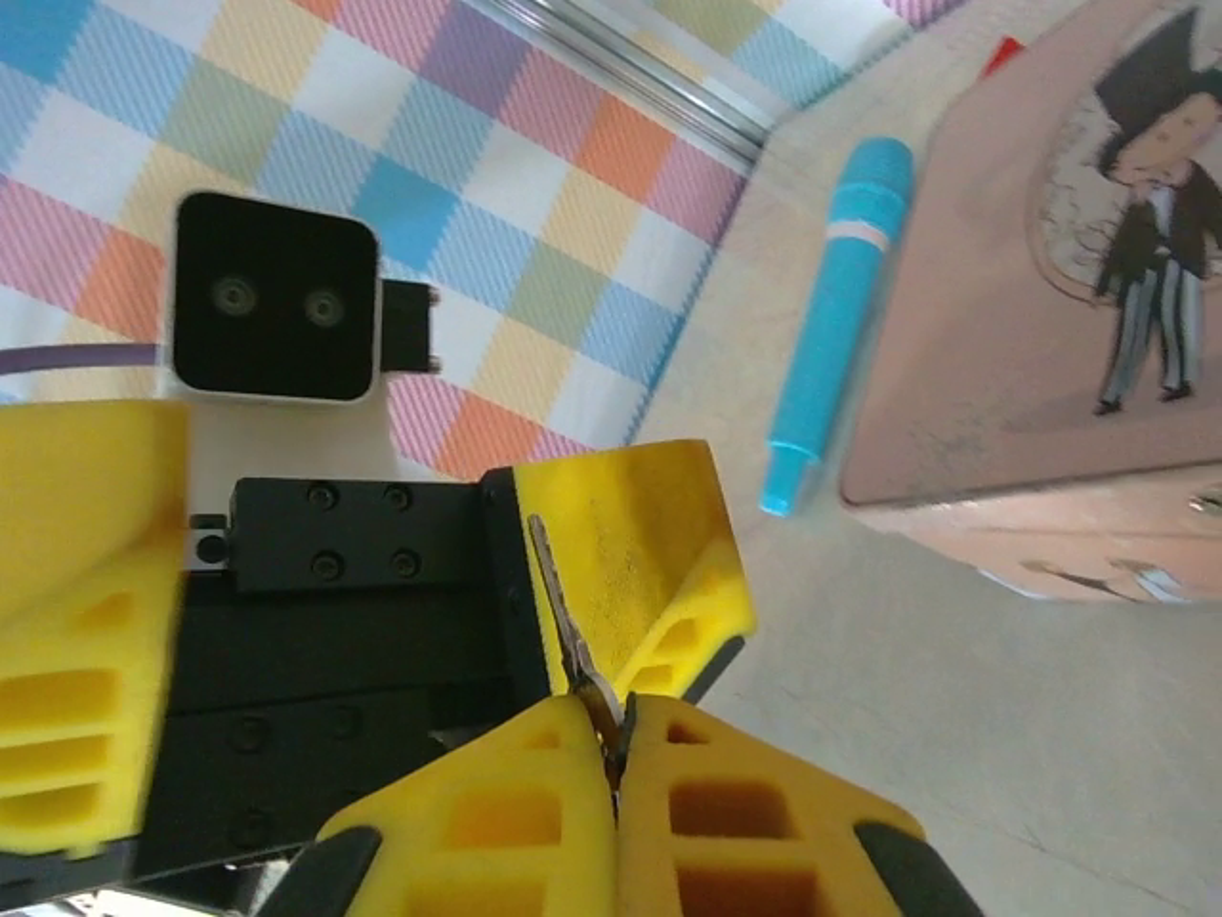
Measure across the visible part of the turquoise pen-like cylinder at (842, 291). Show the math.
Real span ≈ 23.7 cm
Edges: (776, 514), (889, 137)
Span in the image = sqrt((889 - 776)^2 + (514 - 137)^2) = 394 px
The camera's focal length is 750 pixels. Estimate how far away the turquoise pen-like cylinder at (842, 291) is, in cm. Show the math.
Depth = focal length * real span / span in the image = 750 * 23.7 / 394 = 45.1 cm
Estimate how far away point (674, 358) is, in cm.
73.9
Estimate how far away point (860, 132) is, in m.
0.570
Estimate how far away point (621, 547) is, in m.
0.125
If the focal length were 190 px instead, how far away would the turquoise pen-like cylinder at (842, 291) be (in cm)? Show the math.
Depth = focal length * real span / span in the image = 190 * 23.7 / 394 = 11.4 cm
